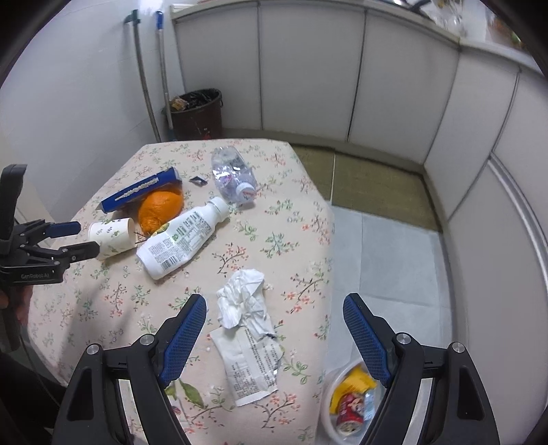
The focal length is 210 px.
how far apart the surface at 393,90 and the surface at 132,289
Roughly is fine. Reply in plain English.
The 3D distance between the surface at 393,90 and the surface at 132,289 comes to 99 centimetres.
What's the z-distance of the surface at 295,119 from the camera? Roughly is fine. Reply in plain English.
The surface at 295,119 is at a depth of 81 centimetres.
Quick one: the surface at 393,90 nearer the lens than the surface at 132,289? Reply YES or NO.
NO
